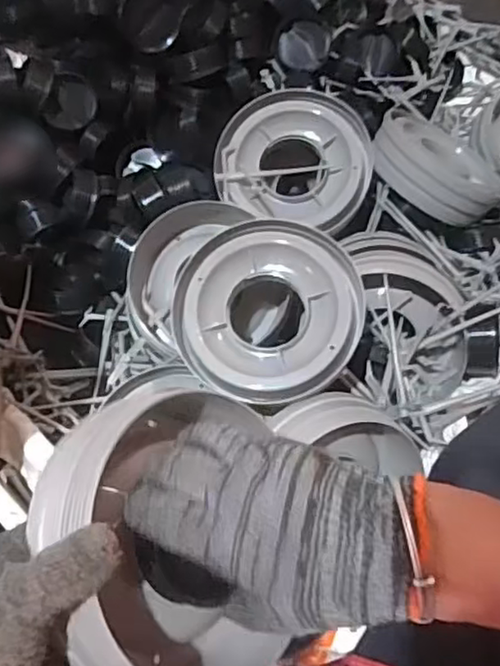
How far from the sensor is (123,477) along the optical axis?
13.74 inches

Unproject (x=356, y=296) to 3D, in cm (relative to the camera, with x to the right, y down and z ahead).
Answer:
(8.7, -2.9, 54.0)

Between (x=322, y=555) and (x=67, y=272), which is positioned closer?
(x=322, y=555)

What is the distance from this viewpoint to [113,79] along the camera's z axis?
748mm

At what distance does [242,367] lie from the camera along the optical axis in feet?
1.772

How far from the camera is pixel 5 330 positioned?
668 mm

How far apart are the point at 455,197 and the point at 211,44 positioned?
321 mm

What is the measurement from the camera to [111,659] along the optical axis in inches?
11.37

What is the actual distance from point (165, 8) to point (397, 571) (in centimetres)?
66.6

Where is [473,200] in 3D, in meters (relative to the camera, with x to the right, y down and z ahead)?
(0.246, -0.147, 0.739)

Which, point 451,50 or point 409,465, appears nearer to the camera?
point 409,465

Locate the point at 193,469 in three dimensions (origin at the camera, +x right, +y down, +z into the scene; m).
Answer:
(-0.026, 0.063, 0.298)

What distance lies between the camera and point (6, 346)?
0.635 meters

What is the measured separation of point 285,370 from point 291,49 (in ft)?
1.467

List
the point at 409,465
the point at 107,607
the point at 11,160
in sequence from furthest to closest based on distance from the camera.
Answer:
the point at 11,160 → the point at 409,465 → the point at 107,607

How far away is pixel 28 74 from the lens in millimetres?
724

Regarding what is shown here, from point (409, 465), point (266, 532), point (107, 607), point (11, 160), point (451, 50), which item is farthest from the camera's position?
point (451, 50)

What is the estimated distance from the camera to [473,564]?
277mm

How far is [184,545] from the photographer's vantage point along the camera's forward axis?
286mm

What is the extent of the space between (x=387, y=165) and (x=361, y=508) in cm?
52.1

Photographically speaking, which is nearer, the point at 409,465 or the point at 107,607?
the point at 107,607

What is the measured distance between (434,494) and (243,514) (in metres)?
0.086

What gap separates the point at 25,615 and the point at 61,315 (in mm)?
467
